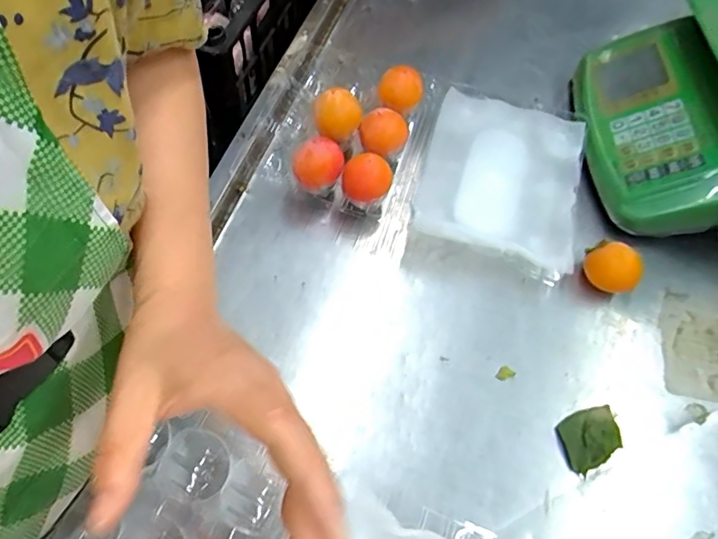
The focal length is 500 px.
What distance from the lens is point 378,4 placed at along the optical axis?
678mm

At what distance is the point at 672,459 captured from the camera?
41.1 centimetres

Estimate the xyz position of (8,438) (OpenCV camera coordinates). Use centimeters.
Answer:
(-17.2, 8.3, 23.2)

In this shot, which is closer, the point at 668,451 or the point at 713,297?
the point at 668,451

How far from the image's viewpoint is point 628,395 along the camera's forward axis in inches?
17.01

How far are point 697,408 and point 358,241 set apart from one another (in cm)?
31.3

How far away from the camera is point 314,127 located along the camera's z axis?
508mm

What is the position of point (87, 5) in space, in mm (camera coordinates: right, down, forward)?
(-102, -100, 181)

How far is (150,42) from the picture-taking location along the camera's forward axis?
0.890ft

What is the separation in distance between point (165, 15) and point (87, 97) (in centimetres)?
10.1

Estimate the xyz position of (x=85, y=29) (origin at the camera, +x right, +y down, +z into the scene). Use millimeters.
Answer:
(-105, -92, 185)

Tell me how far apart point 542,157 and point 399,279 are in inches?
7.48

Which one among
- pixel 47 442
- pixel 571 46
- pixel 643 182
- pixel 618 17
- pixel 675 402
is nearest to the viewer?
pixel 47 442

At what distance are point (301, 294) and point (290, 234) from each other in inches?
2.68

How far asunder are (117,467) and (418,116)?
0.456 meters

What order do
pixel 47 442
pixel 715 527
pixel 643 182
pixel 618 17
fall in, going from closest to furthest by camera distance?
pixel 47 442, pixel 715 527, pixel 643 182, pixel 618 17

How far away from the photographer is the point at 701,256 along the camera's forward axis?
505 mm

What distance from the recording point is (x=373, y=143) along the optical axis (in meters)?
0.493

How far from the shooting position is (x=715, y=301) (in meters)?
0.483

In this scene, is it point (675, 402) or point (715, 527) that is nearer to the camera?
point (715, 527)

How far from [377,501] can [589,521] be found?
0.530 ft

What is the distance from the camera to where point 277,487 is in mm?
367

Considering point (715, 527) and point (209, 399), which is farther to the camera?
point (715, 527)
